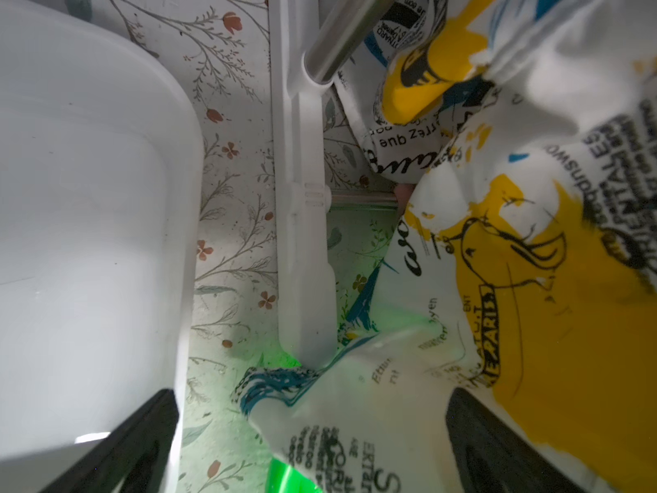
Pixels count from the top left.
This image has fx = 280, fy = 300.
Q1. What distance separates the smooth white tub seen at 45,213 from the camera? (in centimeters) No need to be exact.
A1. ~15 cm.

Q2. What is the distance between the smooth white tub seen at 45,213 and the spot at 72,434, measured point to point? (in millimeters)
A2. ~125 mm.

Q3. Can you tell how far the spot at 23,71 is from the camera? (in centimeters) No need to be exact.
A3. ~13 cm.

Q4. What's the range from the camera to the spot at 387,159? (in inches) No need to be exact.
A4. ~10 in.

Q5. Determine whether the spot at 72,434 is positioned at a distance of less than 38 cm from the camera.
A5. Yes.

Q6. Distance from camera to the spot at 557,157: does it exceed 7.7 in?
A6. No.

